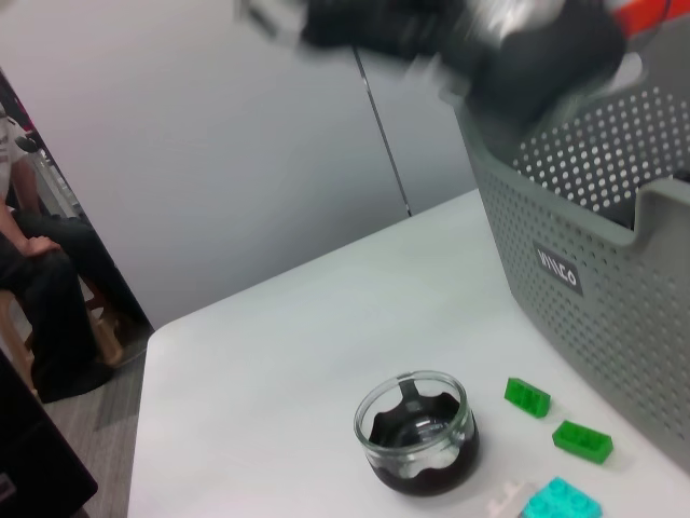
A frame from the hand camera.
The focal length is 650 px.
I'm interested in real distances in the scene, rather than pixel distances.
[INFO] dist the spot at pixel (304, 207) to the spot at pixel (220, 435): 38 cm
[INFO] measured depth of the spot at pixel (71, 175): 81 cm
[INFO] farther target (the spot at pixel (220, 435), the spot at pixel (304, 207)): The spot at pixel (304, 207)
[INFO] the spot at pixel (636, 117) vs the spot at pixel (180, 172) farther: The spot at pixel (180, 172)
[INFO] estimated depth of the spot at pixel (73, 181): 81 cm
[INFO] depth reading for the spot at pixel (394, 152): 84 cm
